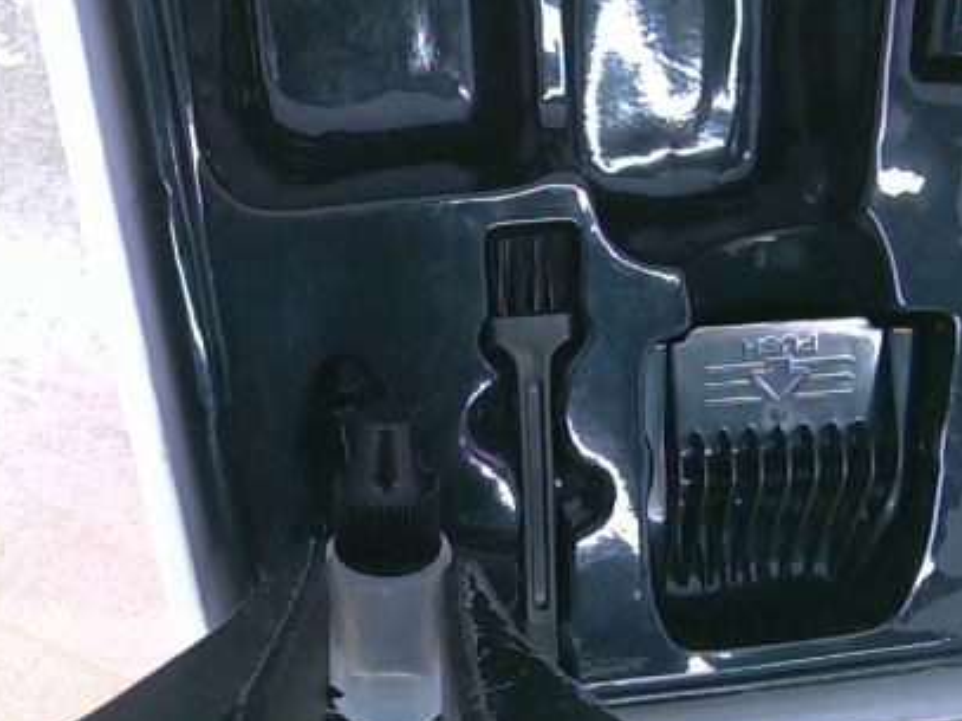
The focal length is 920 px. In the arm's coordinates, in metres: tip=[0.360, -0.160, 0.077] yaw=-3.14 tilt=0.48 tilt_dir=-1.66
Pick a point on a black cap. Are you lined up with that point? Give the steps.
Black cap: pixel (386, 511)
Spot straight below the gripper: (384, 570)
Offset right in the image ≈ 0.001 m
Offset up in the image ≈ 0.014 m
Image right, in the arm's axes = (cos(yaw), sin(yaw)) = (cos(-3.14), sin(-3.14)) = (-1.000, -0.002)
Image up, in the arm's axes = (-sin(yaw), cos(yaw)) = (0.002, -1.000)
Move = offset right × image right + offset up × image up = 0.001 × (-1.000, -0.002) + 0.014 × (0.002, -1.000) = (-0.001, -0.014) m
New position = tip + move = (0.360, -0.160) + (-0.001, -0.014) = (0.359, -0.174) m
Length of the move = √((-0.001)² + (-0.014)²) = 0.014 m
Lined up (within 0.02 m)? 0.014 < 0.02, so yes
